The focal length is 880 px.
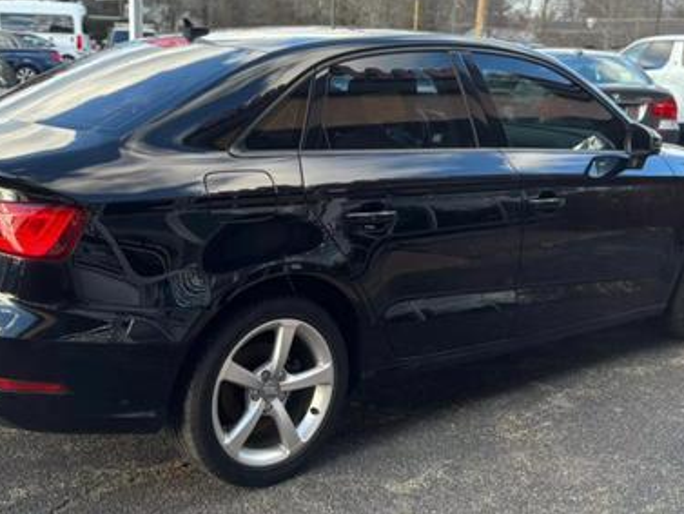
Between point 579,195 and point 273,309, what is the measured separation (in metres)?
1.74

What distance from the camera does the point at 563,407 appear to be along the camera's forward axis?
4113 mm

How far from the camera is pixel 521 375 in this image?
4.50m

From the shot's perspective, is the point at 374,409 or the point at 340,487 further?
the point at 374,409

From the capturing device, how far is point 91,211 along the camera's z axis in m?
2.61

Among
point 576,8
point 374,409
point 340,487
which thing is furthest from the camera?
point 576,8

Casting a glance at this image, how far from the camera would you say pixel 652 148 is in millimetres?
4477

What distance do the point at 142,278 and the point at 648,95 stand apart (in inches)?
348

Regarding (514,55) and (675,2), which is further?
(675,2)

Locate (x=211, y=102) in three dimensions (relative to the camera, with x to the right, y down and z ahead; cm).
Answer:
(-45, -53, 303)

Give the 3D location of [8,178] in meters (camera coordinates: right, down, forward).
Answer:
(-1.00, -0.23, 2.59)

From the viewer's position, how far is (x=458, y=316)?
3688 mm

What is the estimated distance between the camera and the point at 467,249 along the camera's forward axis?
363 centimetres

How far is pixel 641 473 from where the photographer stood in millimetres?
3504

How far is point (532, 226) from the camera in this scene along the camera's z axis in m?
3.88

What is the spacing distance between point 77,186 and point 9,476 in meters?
1.21

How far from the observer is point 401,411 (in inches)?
156

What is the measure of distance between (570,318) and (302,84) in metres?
1.84

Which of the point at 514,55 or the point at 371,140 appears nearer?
the point at 371,140

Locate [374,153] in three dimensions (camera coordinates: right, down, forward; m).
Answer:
(0.12, -0.39, 3.34)

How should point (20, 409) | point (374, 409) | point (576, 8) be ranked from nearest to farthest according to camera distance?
1. point (20, 409)
2. point (374, 409)
3. point (576, 8)

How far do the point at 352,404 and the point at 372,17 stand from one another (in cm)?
4846

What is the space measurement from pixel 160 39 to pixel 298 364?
1.57m
